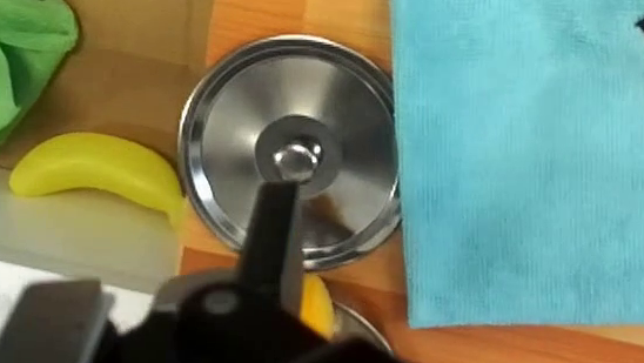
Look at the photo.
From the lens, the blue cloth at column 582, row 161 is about 337 mm away.
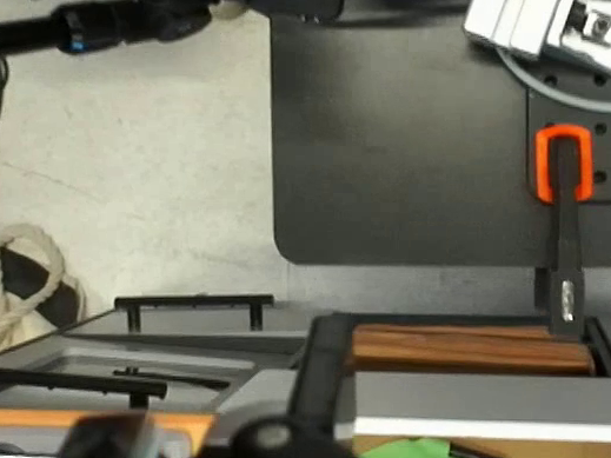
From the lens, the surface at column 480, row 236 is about 478 mm away.
